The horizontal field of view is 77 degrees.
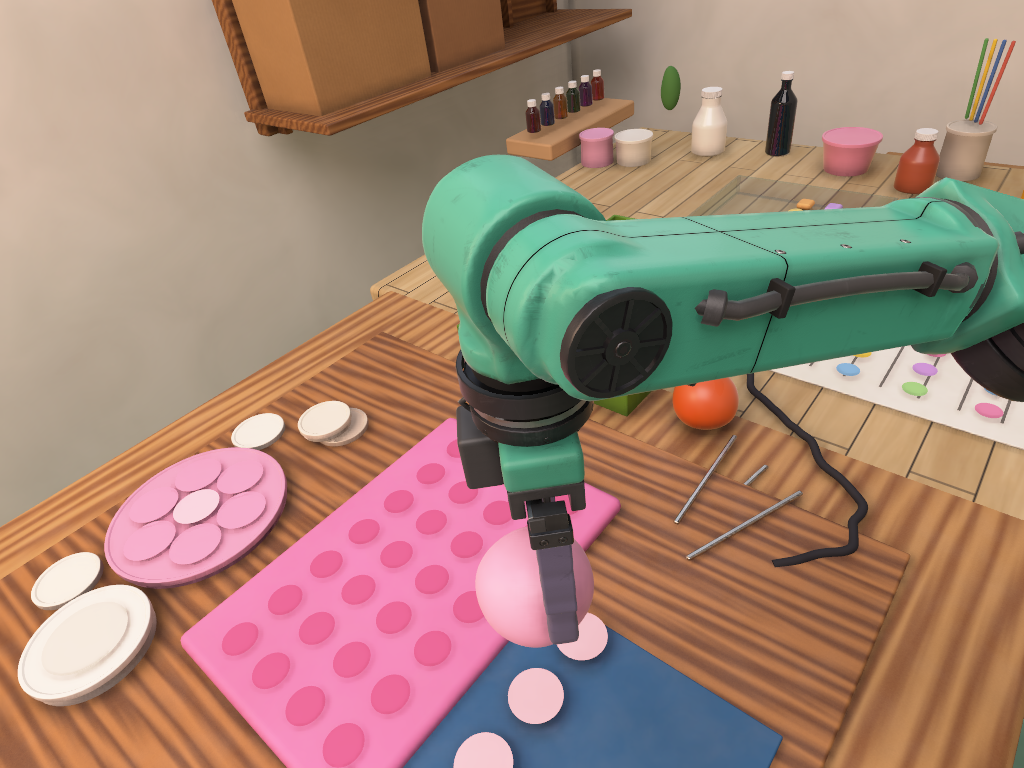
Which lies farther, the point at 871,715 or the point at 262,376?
the point at 262,376

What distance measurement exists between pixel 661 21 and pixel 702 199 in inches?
55.59

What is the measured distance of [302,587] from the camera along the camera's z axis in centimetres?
83.3

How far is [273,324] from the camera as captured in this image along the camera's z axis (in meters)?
2.25

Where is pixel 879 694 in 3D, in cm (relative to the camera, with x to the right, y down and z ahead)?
(38.5, 32.6, 67.2)

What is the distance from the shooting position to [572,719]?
67.6cm

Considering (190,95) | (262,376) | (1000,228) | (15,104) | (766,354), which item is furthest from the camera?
(190,95)

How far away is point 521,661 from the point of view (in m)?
0.73

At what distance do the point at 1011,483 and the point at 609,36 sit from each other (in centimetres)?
260.7

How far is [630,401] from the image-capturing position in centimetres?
104.5

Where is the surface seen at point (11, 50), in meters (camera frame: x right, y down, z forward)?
(-1.161, -0.774, 1.487)

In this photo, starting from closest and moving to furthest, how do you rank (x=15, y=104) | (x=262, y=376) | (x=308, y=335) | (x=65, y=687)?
(x=65, y=687) → (x=262, y=376) → (x=15, y=104) → (x=308, y=335)

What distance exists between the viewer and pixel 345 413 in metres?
1.10

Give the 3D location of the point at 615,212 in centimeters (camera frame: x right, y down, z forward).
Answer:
(27.4, -45.4, 169.6)

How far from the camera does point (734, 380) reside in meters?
1.10

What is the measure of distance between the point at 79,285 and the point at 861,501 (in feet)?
6.31

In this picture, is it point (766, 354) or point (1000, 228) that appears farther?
point (1000, 228)

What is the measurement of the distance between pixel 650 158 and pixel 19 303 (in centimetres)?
178.7

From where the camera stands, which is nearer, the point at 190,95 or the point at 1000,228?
the point at 1000,228

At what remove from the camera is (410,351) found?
127.3cm

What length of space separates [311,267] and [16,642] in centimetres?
164.4

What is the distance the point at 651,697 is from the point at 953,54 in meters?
2.41

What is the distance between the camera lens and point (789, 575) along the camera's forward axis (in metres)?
0.79
